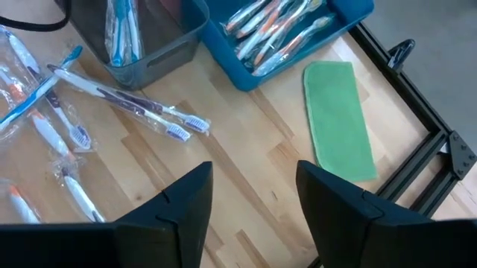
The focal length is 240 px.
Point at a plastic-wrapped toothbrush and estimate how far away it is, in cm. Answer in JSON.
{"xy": [90, 86], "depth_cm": 28.9}
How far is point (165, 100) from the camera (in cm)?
33.1
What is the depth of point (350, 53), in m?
0.423
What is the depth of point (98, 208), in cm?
28.1
